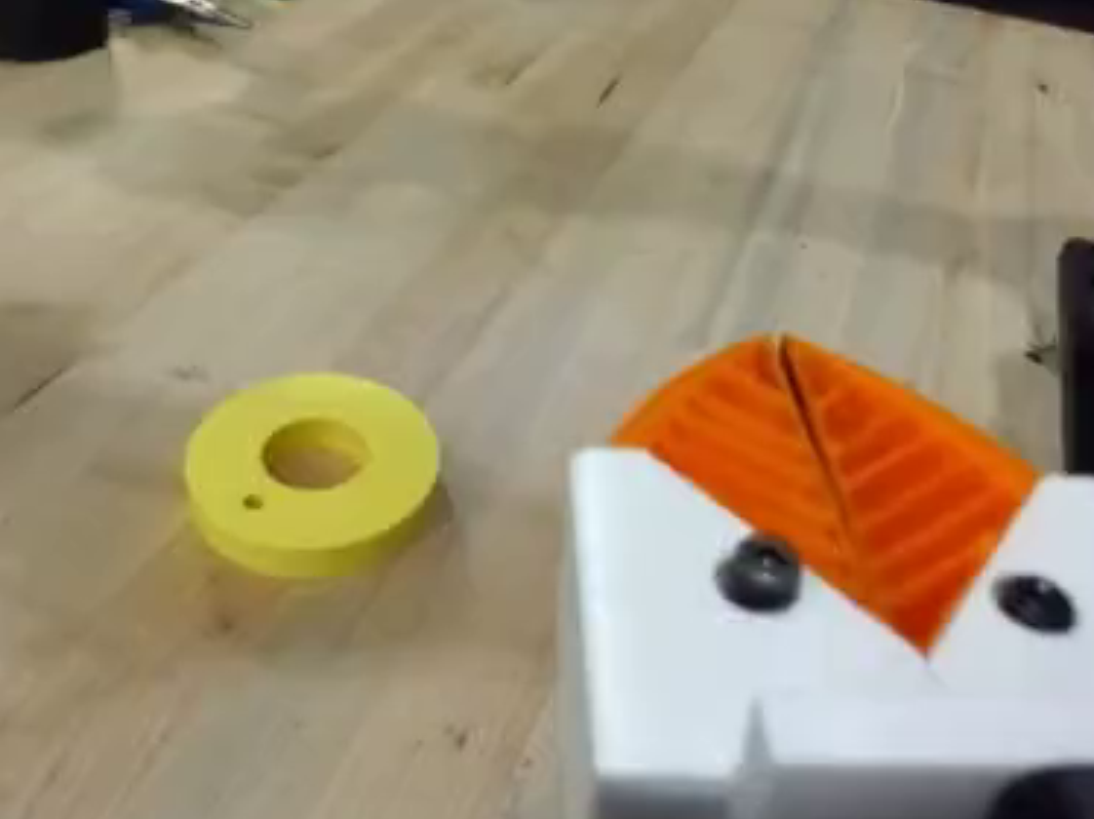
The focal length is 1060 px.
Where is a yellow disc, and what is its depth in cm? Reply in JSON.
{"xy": [311, 454], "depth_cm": 39.3}
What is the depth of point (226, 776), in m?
0.293
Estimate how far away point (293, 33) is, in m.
0.718
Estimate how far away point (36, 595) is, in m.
0.335
